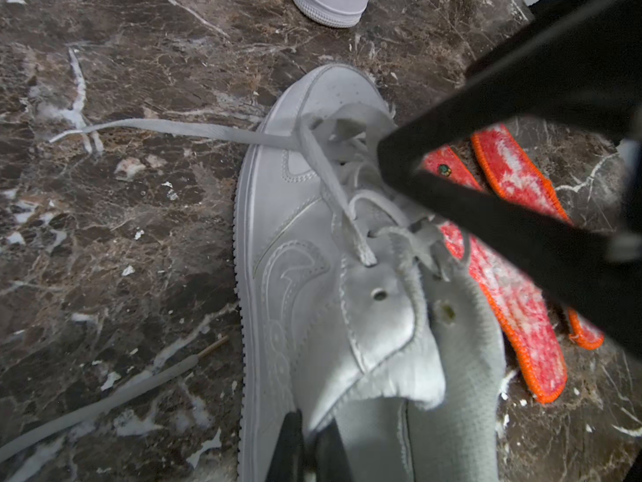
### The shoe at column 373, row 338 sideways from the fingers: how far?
1.9 cm right

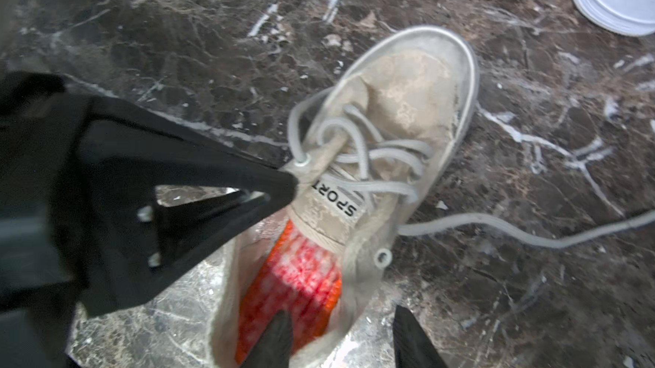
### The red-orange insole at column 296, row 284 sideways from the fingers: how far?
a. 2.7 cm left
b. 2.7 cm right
a. 2.7 cm left

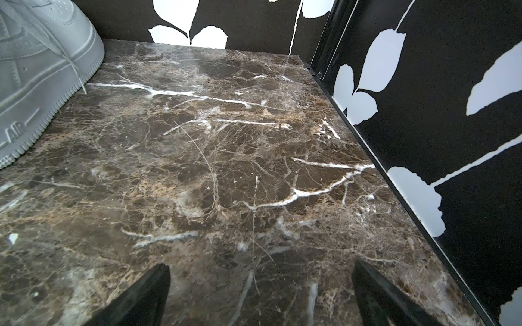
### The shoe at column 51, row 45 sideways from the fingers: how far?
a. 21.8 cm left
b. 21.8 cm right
a. 21.8 cm left

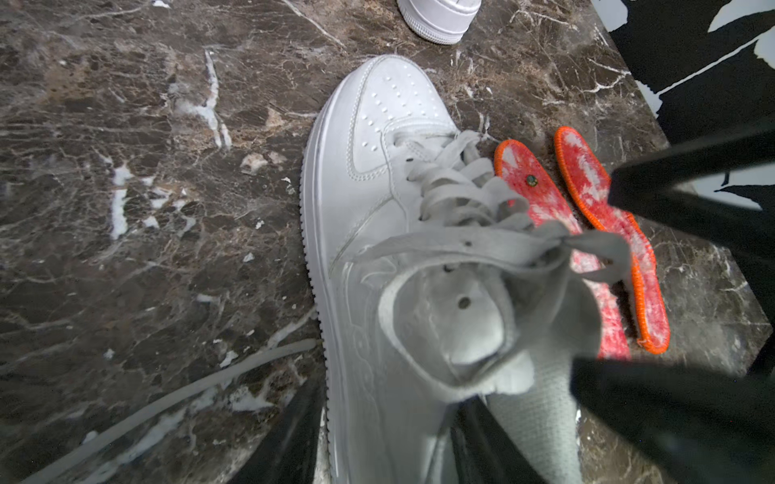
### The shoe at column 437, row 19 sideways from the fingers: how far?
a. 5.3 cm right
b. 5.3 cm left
a. 5.3 cm right

